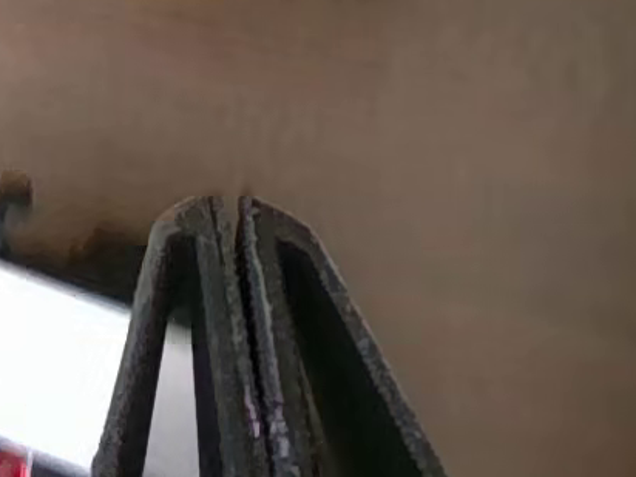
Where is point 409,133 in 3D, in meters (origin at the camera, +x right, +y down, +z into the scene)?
(0.066, -0.081, 0.808)

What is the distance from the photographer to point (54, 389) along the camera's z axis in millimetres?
580

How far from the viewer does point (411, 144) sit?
80.9 cm

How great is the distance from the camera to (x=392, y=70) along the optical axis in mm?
800

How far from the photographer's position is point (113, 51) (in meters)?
0.806

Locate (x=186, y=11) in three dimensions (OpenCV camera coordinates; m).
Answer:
(-0.109, -0.182, 0.801)

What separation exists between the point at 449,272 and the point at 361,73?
17.2cm

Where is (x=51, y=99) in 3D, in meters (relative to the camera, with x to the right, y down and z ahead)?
(-0.224, -0.117, 0.814)

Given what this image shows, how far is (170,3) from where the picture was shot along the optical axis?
79.9 centimetres

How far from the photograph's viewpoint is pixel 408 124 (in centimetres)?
80.7

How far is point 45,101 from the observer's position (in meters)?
0.814

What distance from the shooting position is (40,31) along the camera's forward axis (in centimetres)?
80.4

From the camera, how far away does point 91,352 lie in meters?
0.572
